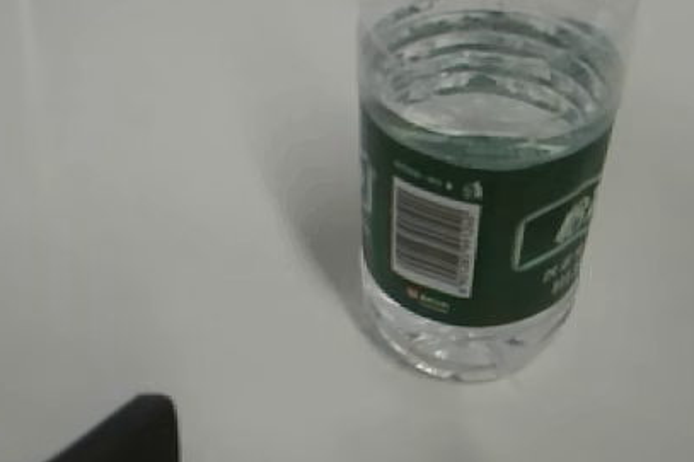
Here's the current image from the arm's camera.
Q1. Sideways and up-down adjustment to point the claw at the bottle?
A1. 1.3 cm right, then 4.4 cm up.

Q2. From the fingertips, how far forward (along the gripper axis) is the bottle?
A2. 7.5 cm.

